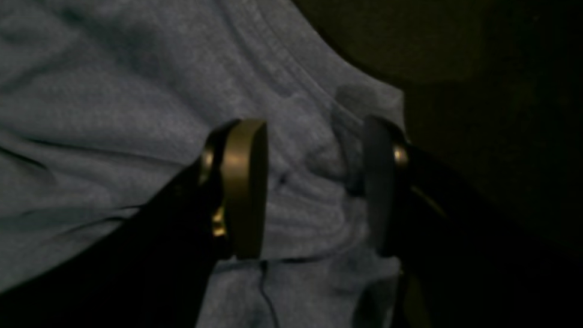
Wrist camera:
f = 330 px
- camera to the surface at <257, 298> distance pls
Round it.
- About 18cm from the camera.
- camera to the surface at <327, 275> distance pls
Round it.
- About 16cm from the camera.
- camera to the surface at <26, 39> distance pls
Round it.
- About 26cm from the camera.
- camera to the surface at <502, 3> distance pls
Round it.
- About 15cm from the camera.
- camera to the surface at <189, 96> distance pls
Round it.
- About 20cm from the camera.
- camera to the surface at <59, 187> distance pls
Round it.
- About 23cm from the camera.
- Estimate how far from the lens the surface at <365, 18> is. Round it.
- It's 17cm away.
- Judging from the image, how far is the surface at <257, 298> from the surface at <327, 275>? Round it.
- Best guess: 4cm.
